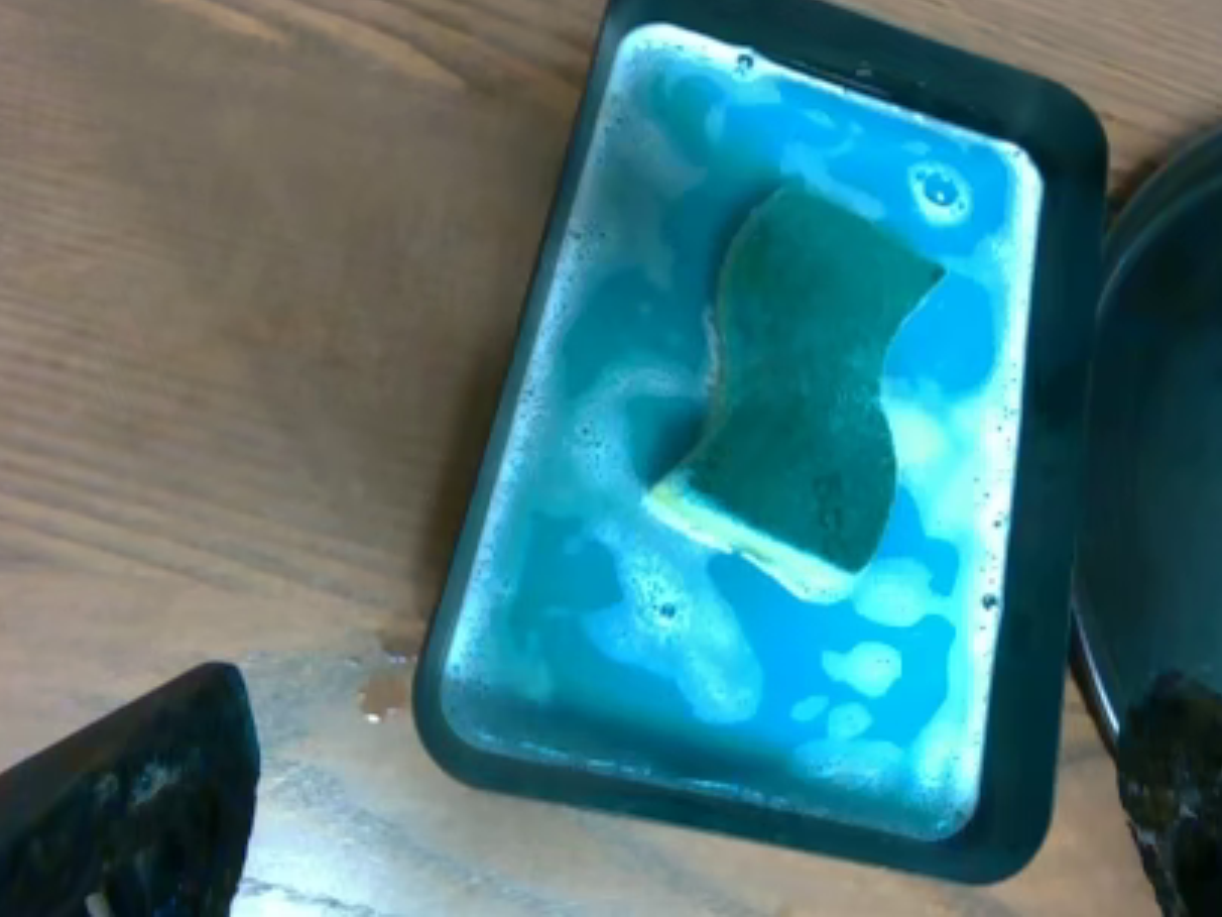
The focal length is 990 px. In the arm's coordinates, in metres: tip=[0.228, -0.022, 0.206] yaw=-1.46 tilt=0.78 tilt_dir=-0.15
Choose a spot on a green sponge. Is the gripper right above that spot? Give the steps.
Green sponge: at (781, 488)
Spot straight below the gripper: (512, 687)
Error right in the image ≈ 0.075 m
Error up in the image ≈ 0.058 m
Image right, in the arm's axes = (cos(yaw), sin(yaw)) = (cos(-1.46), sin(-1.46)) = (0.111, -0.994)
Image up, in the arm's axes = (-sin(yaw), cos(yaw)) = (0.994, 0.111)
Move = error right × image right + error up × image up = 0.075 × (0.111, -0.994) + 0.058 × (0.994, 0.111) = (0.066, -0.068) m
New position = tip + move = (0.228, -0.022) + (0.066, -0.068) = (0.294, -0.090) m
Distance to move = √(0.066² + (-0.068)²) = 0.095 m
Lined up (within 0.02 m)? 0.095 ≥ 0.02, so no
